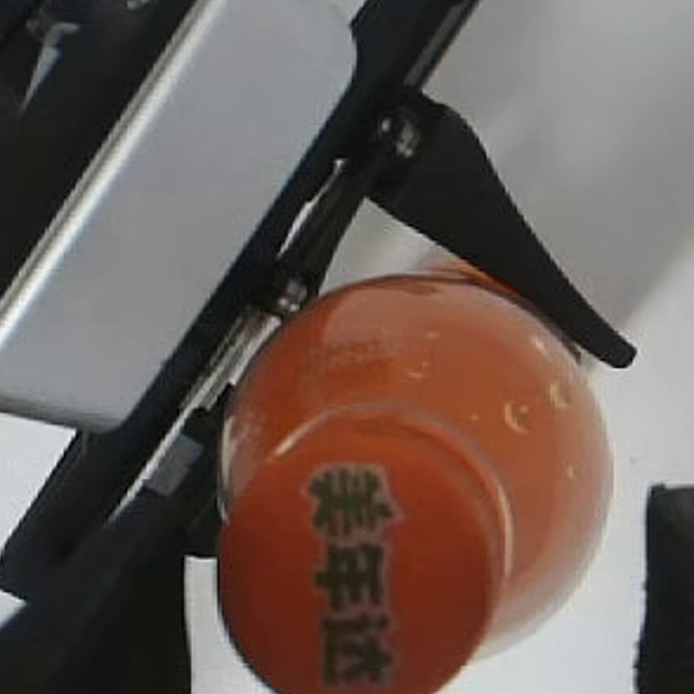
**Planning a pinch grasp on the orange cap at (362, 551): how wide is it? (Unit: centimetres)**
Somewhere near 3.0 centimetres.

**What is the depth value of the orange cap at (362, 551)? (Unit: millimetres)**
115 millimetres, roughly.

